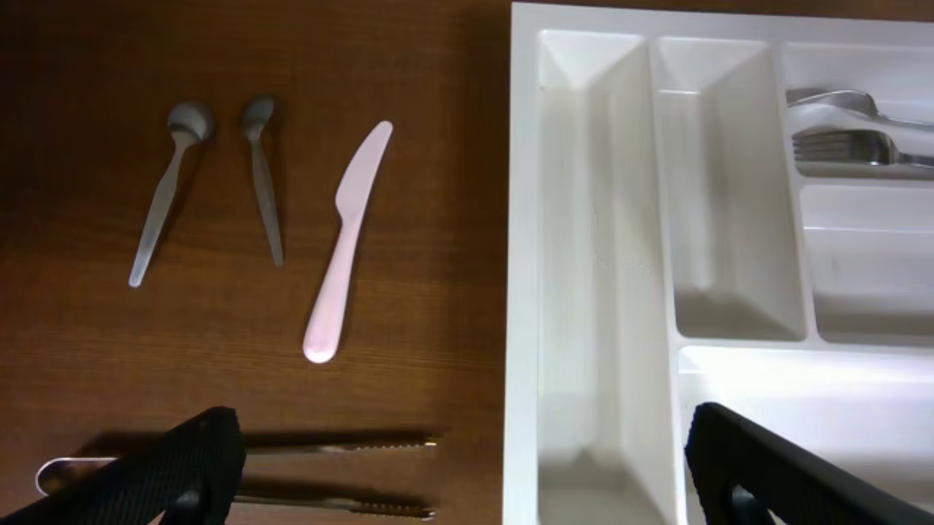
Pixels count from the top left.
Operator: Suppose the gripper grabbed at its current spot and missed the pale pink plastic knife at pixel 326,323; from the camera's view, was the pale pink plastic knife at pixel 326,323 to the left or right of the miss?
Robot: Left.
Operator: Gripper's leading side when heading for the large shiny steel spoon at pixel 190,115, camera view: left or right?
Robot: Left.
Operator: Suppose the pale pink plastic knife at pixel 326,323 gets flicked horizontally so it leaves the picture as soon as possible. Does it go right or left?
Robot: Left.
